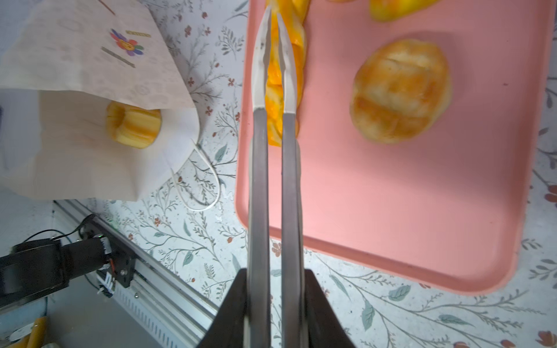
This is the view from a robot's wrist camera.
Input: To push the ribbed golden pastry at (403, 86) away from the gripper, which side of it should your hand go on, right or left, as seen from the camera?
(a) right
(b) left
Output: b
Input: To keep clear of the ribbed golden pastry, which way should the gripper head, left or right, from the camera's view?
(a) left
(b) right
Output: a
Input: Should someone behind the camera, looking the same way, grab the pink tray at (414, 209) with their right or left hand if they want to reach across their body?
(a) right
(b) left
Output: b
